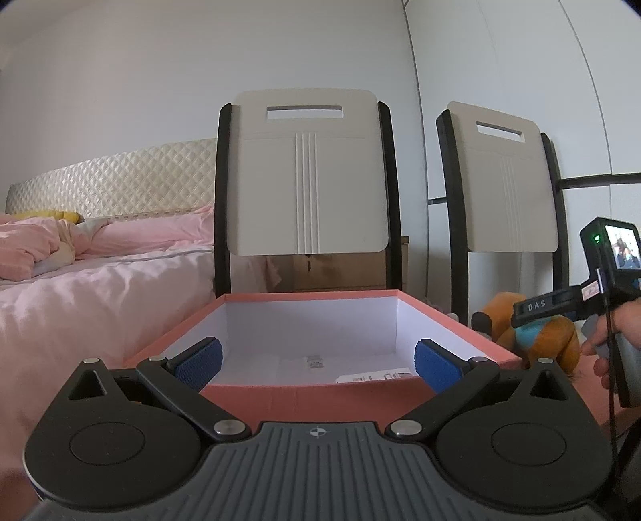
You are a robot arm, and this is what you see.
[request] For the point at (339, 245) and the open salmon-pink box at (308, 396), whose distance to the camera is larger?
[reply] The more distant is the point at (339, 245).
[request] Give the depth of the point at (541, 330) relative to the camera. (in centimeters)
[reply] Close to 29.9 cm.
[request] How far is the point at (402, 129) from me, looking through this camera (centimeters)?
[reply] 138.6 cm or so.
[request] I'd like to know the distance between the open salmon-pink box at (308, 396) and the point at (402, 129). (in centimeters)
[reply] That's roughly 151.7 cm.
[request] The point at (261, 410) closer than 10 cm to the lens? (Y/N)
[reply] N
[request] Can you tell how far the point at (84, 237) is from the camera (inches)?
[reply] Maybe 31.6 in.
